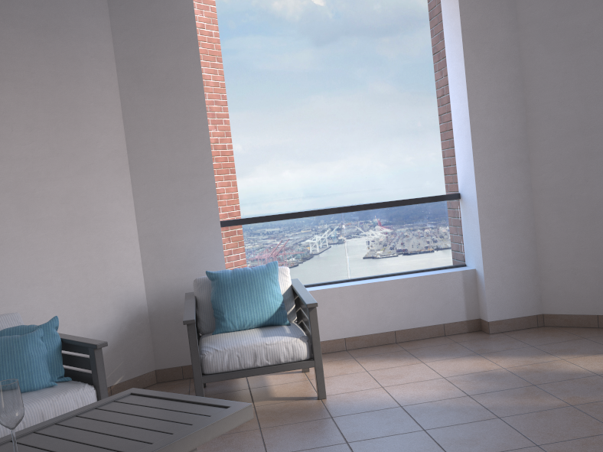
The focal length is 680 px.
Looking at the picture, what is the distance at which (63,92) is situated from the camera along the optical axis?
440cm

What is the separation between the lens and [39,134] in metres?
4.24

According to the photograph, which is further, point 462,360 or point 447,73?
point 447,73

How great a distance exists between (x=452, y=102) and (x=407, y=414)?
9.05 feet

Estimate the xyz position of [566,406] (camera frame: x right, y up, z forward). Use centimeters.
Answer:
(138, -94, 352)

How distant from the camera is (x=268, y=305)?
4.36 m

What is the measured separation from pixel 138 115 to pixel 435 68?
99.1 inches

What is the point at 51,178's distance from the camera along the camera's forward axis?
169 inches

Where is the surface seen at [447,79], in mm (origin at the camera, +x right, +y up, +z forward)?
(1173, 1175, 5501)

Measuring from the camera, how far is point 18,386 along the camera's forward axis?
7.26ft

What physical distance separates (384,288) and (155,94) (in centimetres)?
224

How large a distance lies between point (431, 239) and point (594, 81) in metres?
1.66

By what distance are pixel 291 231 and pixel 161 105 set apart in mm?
1381

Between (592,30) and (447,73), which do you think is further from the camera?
(447,73)

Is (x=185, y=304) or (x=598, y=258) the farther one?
(x=598, y=258)

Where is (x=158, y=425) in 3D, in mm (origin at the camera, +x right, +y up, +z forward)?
(-526, -737, 2481)

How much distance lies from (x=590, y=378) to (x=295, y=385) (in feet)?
5.88

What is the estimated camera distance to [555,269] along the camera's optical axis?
17.1 feet

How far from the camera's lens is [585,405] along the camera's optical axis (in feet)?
11.5

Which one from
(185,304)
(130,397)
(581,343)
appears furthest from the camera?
(581,343)

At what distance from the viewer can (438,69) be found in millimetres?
5675

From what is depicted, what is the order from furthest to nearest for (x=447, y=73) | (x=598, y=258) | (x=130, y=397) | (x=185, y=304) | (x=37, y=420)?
1. (x=447, y=73)
2. (x=598, y=258)
3. (x=185, y=304)
4. (x=37, y=420)
5. (x=130, y=397)

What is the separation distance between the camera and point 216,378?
3982 millimetres
